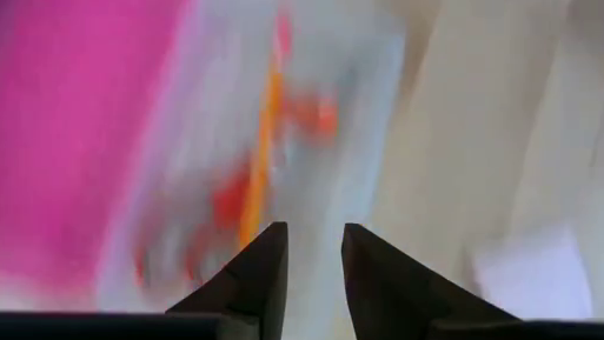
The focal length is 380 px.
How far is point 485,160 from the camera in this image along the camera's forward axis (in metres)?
0.281

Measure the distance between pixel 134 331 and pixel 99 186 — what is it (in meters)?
0.242

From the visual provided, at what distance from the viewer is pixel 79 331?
0.034 meters

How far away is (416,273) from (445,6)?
0.894 ft

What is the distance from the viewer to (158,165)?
0.248 m

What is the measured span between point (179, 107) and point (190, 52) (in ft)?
0.129

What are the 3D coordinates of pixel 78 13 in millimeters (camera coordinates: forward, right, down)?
(254, -154, -108)

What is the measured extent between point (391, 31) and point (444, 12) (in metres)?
0.044

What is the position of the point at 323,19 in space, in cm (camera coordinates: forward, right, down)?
(27.7, 1.5, -10.9)

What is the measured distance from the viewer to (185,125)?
25.5 centimetres

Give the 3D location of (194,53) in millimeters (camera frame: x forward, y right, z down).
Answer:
(260, -74, -80)

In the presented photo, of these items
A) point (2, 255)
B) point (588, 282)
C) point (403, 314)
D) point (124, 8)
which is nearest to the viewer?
point (403, 314)

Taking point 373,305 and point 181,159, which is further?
point 181,159

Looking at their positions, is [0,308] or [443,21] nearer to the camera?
[0,308]

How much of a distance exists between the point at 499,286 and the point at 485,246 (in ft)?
0.091

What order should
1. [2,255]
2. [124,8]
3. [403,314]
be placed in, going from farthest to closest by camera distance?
[124,8]
[2,255]
[403,314]

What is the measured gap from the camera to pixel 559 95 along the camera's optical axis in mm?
293

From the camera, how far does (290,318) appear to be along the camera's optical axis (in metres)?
0.253

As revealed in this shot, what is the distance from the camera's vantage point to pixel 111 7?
0.257 meters

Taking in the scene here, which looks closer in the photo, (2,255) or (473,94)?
(2,255)

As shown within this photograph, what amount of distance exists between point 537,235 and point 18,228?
35.5 cm

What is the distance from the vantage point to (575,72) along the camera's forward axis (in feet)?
0.973

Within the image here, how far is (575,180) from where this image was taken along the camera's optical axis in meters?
0.288
